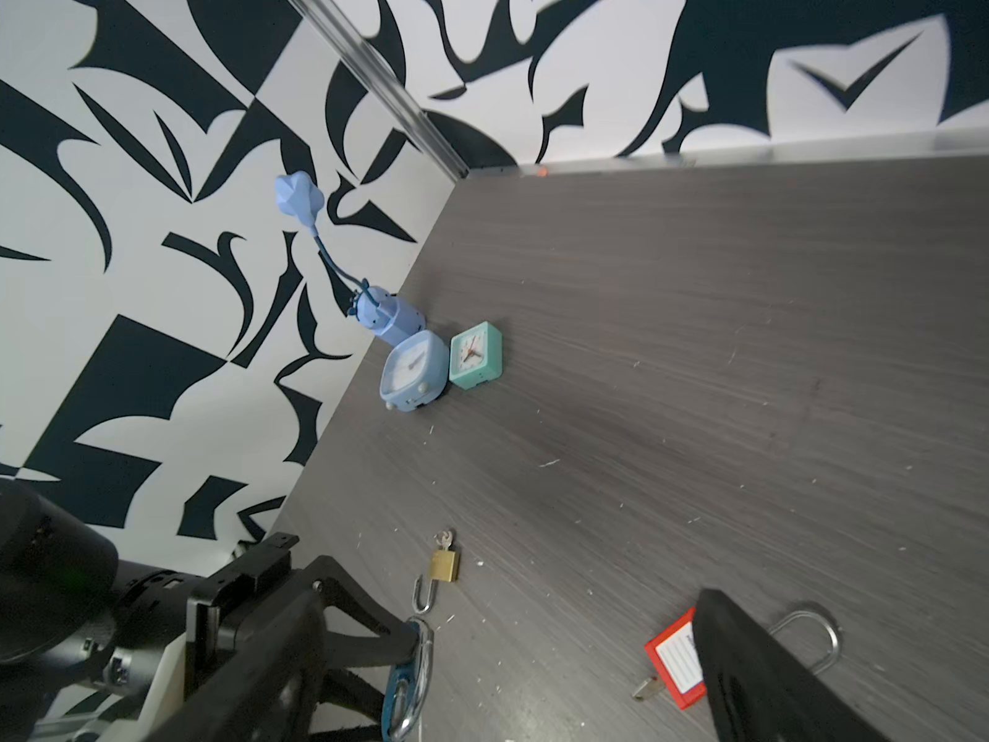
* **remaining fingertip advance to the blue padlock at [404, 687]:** 59 millimetres
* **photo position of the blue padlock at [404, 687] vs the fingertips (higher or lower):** Lower
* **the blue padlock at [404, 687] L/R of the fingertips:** Left
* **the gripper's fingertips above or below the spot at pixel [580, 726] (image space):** Above
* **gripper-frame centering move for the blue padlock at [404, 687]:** Left 53 millimetres; down 135 millimetres
